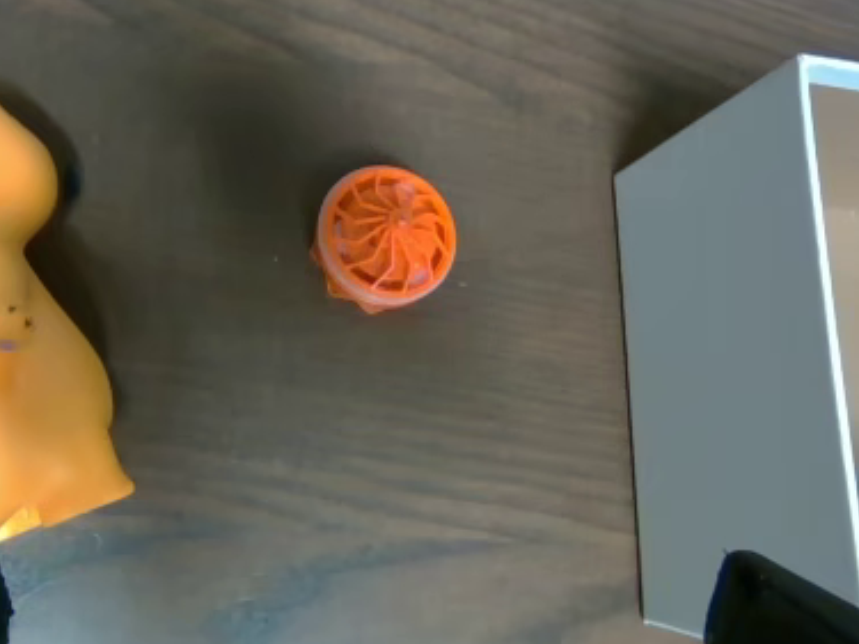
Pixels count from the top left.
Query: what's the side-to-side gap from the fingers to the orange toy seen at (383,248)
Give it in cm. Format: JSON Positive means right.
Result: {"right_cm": 1.3}
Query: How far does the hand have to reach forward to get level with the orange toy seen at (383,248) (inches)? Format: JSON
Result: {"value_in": 7.1}
